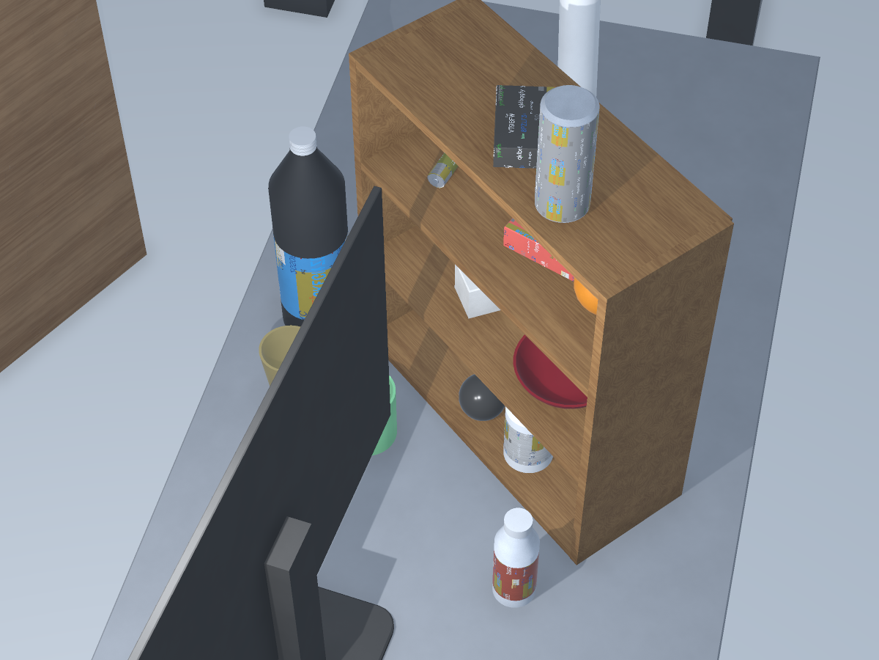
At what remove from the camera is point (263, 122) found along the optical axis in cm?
357.1

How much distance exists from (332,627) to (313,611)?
141 mm

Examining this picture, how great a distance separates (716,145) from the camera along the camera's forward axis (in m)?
2.358

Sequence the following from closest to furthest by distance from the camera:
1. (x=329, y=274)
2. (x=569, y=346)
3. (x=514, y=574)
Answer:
(x=329, y=274)
(x=569, y=346)
(x=514, y=574)

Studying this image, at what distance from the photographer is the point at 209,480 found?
2.017m

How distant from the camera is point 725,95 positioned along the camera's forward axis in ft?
7.935

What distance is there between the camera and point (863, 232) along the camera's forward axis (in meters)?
3.378

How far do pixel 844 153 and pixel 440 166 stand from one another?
6.041 ft

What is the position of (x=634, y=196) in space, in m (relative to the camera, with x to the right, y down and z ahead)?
(0.187, -0.127, 1.666)

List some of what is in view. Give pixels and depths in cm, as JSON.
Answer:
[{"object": "bottle", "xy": [305, 222], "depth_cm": 197.7}]

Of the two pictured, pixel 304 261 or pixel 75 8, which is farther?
pixel 75 8

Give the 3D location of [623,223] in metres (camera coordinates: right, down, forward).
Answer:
(0.174, -0.101, 1.644)

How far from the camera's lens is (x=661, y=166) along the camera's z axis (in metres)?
1.691

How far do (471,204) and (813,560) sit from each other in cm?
131.3

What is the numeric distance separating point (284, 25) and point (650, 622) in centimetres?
217.3

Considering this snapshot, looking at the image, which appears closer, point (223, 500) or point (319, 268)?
point (223, 500)

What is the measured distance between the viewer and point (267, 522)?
160.4 centimetres

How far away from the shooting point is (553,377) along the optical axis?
1.902m
